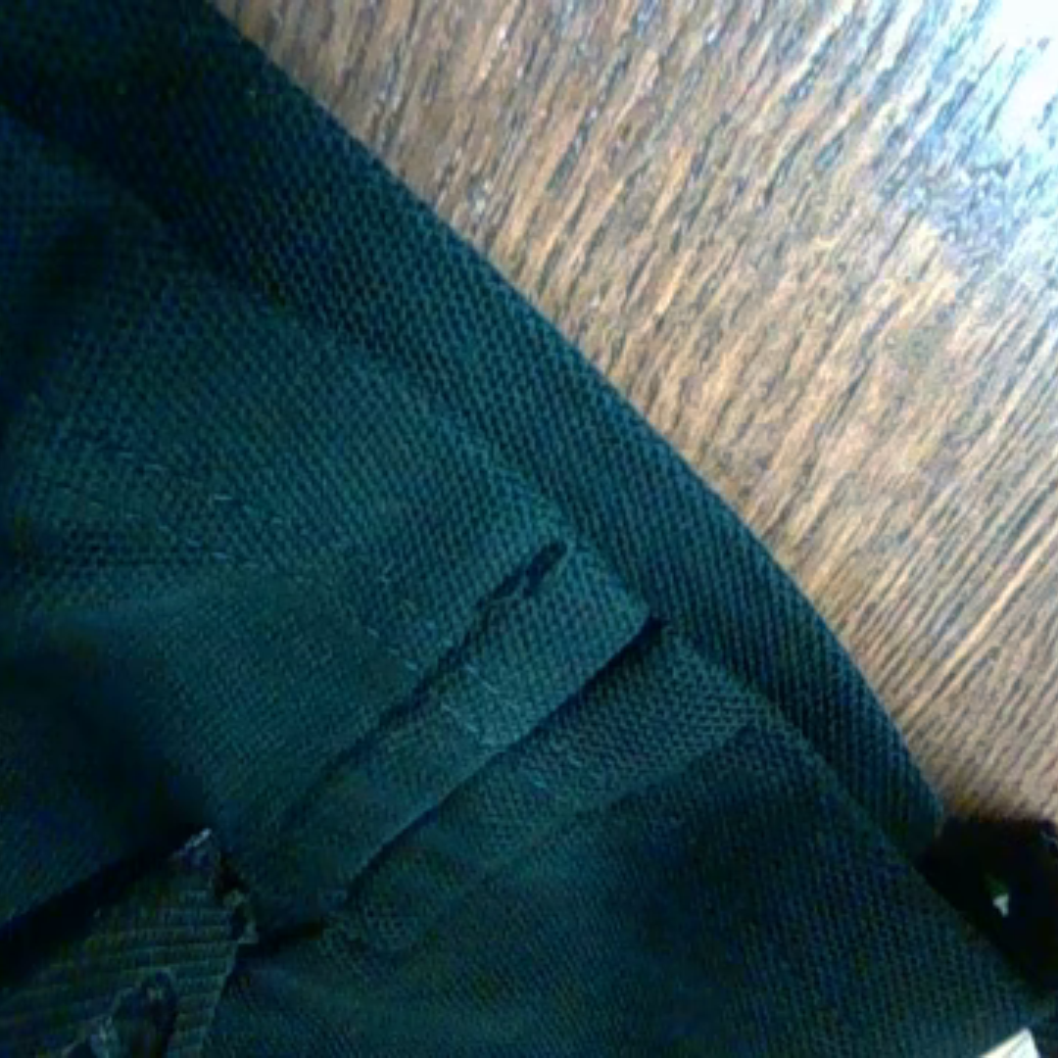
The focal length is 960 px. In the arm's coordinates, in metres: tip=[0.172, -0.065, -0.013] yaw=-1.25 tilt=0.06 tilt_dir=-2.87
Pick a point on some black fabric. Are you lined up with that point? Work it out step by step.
Black fabric: at (198, 539)
Spot straight below the gripper: (615, 876)
Error right in the picture ≈ -0.033 m
Error up in the picture ≈ 0.039 m
Picture right, in the arm's axes = (cos(yaw), sin(yaw)) = (cos(-1.25), sin(-1.25)) = (0.315, -0.949)
Picture up, in the arm's axes = (-sin(yaw), cos(yaw)) = (0.949, 0.315)
Move = error right × picture right + error up × picture up = -0.033 × (0.315, -0.949) + 0.039 × (0.949, 0.315) = (0.027, 0.044) m
Goal = tip + move = (0.172, -0.065) + (0.027, 0.044) = (0.199, -0.021) m
Length of the move = √(0.027² + 0.044²) = 0.052 m
Lined up (within 0.02 m)? 0.052 ≥ 0.02, so no
